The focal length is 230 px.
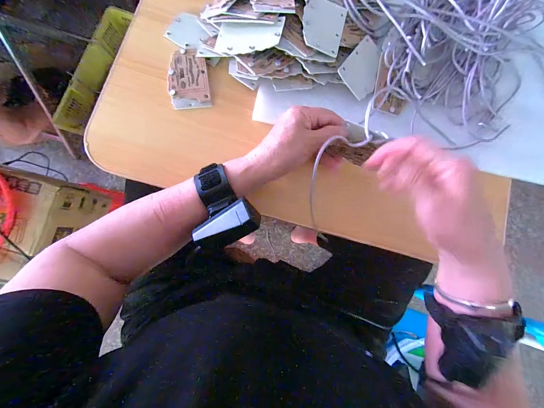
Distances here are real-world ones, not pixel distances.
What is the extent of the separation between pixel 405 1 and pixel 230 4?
262mm

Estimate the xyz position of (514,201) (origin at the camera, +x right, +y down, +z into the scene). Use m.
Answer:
(1.261, -0.012, 1.211)

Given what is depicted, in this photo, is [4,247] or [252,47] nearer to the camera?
[252,47]

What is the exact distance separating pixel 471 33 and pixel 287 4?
0.269 m

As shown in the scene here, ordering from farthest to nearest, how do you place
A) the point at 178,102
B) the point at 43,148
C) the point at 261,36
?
the point at 43,148, the point at 178,102, the point at 261,36

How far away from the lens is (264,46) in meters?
0.288

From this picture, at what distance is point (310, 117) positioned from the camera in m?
0.266

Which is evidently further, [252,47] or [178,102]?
[178,102]

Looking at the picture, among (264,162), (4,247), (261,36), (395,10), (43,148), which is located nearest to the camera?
(264,162)

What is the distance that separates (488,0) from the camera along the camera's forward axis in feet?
1.106

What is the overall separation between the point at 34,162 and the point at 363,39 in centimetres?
113.2

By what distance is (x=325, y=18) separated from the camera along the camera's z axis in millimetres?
309

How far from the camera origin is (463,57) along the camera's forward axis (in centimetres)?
34.1

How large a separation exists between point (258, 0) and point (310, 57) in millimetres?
99

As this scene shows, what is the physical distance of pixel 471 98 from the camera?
13.34 inches

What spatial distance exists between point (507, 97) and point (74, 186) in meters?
0.877

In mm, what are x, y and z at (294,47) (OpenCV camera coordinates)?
(28, -197, 293)

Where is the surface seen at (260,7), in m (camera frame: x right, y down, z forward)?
(-0.014, -0.246, 0.292)

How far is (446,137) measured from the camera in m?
0.332

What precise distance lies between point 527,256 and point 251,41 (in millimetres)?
1658

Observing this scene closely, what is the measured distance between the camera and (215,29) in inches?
12.23

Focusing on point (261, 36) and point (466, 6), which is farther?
point (466, 6)

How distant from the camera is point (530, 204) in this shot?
3.801 ft
